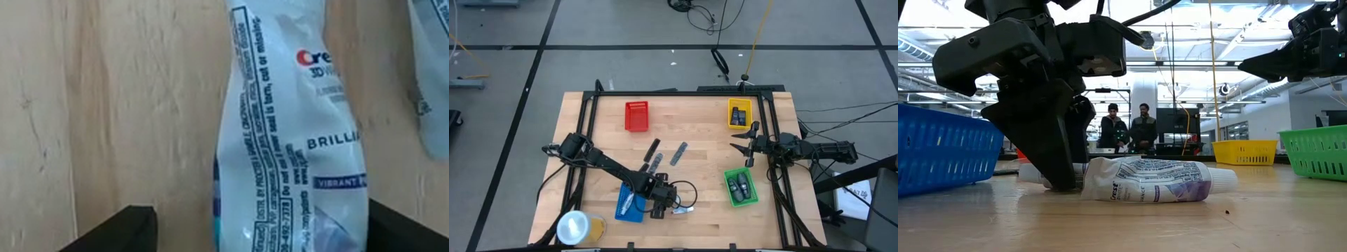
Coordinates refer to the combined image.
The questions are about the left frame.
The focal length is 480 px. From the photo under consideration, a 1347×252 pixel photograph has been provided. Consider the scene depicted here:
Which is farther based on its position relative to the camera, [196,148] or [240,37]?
[196,148]

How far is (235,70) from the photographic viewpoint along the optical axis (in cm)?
9.3

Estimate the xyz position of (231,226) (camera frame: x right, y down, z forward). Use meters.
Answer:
(0.001, 0.020, 0.094)

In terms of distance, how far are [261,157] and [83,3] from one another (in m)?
0.057

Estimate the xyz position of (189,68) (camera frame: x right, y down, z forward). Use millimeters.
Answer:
(-8, -14, 113)

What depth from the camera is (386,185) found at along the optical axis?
115mm

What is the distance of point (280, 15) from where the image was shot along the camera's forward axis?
92 millimetres

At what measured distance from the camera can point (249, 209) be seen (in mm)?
92

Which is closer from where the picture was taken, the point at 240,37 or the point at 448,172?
the point at 240,37

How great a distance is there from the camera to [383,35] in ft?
0.381

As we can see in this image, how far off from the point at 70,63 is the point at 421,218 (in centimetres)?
9.2

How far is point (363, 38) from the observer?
0.380 feet

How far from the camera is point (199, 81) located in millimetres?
113

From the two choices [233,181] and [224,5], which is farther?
[224,5]

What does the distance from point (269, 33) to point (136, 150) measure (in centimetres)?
4.3

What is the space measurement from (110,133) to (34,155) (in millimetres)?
18

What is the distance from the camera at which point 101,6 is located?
11.2cm
